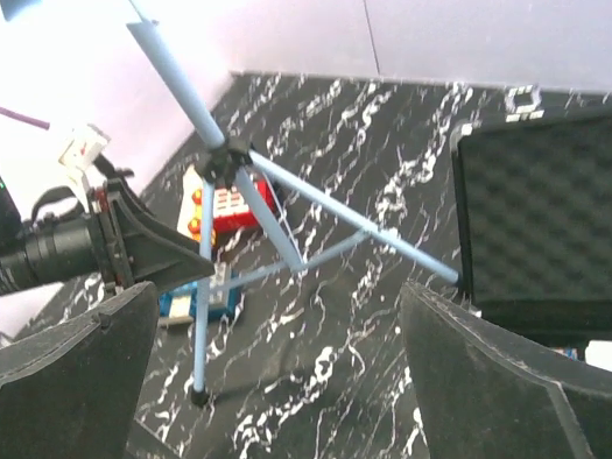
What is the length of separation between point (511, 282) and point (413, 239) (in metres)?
0.167

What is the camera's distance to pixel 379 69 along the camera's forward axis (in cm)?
85.4

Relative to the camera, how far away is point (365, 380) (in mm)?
530

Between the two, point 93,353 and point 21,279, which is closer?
point 93,353

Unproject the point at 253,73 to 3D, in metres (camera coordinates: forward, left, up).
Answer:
(1.037, 0.120, 0.353)

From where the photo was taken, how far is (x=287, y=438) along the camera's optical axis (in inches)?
20.38

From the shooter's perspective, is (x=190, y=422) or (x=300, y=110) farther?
(x=300, y=110)

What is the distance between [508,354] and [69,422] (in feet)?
0.286

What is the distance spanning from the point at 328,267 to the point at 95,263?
0.330m

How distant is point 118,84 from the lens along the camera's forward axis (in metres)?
0.873

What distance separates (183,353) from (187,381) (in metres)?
0.044

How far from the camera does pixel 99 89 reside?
845 mm

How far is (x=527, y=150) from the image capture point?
1.321ft

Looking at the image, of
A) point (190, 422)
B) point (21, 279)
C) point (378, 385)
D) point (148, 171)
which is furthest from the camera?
point (148, 171)

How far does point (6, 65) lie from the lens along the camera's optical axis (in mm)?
712

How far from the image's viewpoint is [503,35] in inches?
27.03

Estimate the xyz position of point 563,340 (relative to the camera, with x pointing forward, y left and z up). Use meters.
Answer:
(0.456, -0.252, -0.109)

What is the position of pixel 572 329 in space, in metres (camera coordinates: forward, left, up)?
(0.454, -0.260, -0.097)

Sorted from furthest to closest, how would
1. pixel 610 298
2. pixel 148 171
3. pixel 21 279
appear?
pixel 148 171 → pixel 610 298 → pixel 21 279

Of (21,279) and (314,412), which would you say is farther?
(314,412)

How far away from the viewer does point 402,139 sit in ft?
2.459
